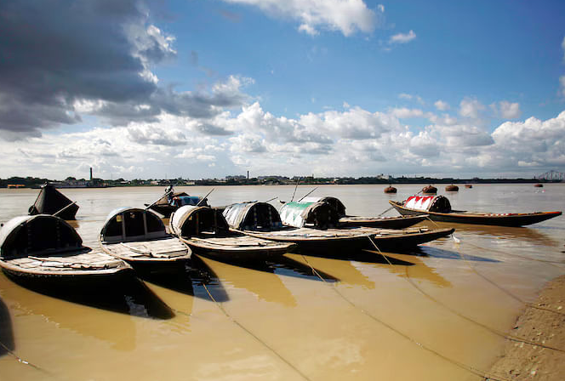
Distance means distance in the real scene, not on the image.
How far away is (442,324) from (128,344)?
26.5 feet

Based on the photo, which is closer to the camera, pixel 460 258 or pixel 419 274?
pixel 419 274

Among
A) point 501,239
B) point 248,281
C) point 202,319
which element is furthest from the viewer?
point 501,239

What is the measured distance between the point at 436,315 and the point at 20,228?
599 inches

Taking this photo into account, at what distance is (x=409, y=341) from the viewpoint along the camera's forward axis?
723 centimetres

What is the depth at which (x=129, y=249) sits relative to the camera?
1228 cm

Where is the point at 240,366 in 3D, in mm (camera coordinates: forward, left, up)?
(6247, 888, -3711)

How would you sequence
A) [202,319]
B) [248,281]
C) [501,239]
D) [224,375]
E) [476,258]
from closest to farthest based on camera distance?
[224,375]
[202,319]
[248,281]
[476,258]
[501,239]

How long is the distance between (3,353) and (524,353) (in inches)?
464

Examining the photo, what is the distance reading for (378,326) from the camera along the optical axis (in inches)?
315

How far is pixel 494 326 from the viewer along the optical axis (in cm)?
802

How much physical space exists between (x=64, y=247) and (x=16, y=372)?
7.53m

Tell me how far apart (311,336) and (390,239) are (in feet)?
30.8

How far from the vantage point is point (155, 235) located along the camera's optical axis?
49.0 ft

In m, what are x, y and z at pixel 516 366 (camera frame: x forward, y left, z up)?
(6.24, -4.83, -3.65)

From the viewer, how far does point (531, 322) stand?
8.19 m

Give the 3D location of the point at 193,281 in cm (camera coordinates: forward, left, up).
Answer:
(1175, 351, -362)

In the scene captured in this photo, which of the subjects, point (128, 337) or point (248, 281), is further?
point (248, 281)

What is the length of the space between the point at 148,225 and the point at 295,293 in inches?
337

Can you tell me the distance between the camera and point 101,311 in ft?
28.8

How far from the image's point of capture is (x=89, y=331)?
7.70 m

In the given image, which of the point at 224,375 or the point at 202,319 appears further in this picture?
the point at 202,319

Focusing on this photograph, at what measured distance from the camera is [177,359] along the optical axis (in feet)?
21.3
